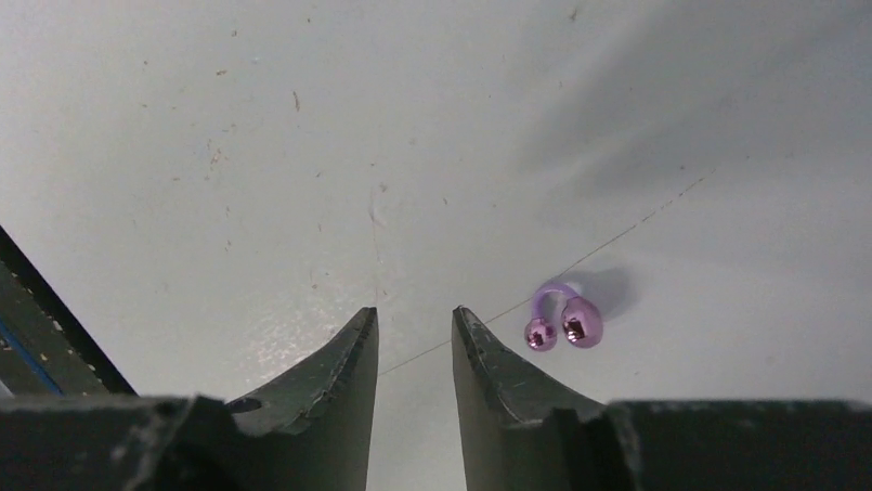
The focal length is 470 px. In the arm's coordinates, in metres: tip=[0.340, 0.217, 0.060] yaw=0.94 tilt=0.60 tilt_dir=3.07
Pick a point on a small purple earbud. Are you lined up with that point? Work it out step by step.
Small purple earbud: at (586, 323)
Going straight down, the gripper lands at: (455, 262)
Error right in the picture ~ 0.053 m
Error up in the picture ~ -0.013 m
Picture right, in the arm's axes = (cos(yaw), sin(yaw)) = (cos(0.94), sin(0.94)) = (0.590, 0.808)
Picture up, in the arm's axes = (-sin(yaw), cos(yaw)) = (-0.808, 0.590)
Move = error right * picture right + error up * picture up = 0.053 * (0.590, 0.808) + (-0.013) * (-0.808, 0.590) = (0.042, 0.035) m
Goal = tip + move = (0.340, 0.217) + (0.042, 0.035) = (0.382, 0.252) m
Length of the move = sqrt(0.042**2 + 0.035**2) = 0.055 m
Lined up (within 0.02 m)? 0.055 >= 0.02, so no
